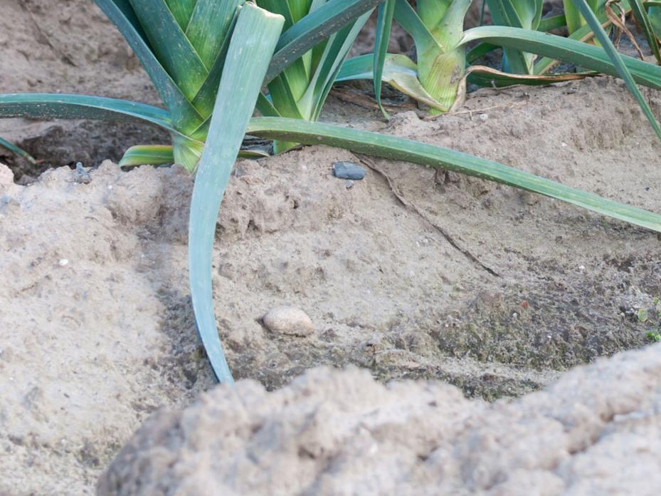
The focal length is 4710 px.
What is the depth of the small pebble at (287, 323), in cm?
250.0
